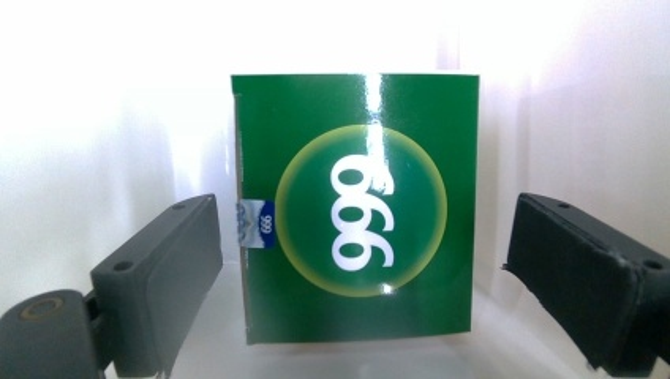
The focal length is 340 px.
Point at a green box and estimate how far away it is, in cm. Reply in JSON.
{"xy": [356, 142], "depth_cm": 10.2}
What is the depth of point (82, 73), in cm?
17.8
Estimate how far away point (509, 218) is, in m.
0.191
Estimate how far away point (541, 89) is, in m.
0.182
